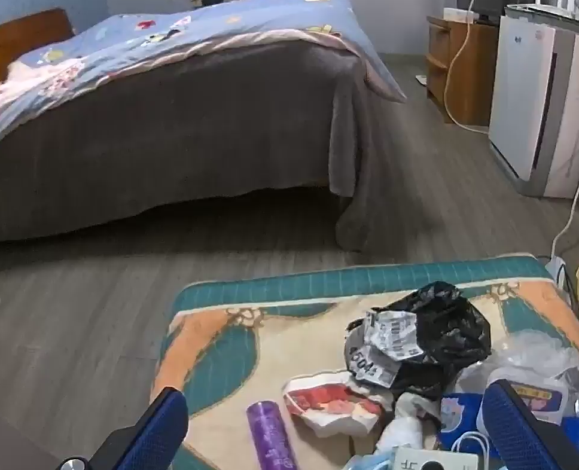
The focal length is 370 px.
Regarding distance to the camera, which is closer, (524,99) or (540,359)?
(540,359)

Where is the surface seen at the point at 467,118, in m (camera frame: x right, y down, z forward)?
(0.778, -0.552, 1.469)

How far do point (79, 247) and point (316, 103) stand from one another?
0.83 metres

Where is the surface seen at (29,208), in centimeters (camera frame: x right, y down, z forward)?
(-83.3, -11.4, 95.8)

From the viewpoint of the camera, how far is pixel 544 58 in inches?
30.16

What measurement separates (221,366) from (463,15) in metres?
1.62

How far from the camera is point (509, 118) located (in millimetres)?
1065

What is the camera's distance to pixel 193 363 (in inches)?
13.53

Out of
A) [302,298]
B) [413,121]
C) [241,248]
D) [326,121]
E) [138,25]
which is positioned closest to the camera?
[302,298]

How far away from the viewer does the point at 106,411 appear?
1.844 feet

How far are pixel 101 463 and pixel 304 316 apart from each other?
1.033 ft

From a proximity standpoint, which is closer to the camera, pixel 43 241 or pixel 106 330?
pixel 106 330

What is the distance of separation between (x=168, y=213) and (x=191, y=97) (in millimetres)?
439

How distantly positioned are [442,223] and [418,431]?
27.63 inches

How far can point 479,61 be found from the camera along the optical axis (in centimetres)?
129.5

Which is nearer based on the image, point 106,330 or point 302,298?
point 302,298

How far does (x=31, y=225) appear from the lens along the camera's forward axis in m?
0.99

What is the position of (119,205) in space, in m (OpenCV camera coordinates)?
(-0.454, -0.090, 0.911)

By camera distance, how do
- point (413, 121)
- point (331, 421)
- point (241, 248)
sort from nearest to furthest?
point (331, 421), point (241, 248), point (413, 121)

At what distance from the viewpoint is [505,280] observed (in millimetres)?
360

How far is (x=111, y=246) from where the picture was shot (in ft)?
3.25

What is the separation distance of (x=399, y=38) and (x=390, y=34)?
81 mm

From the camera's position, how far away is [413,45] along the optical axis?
2789 millimetres
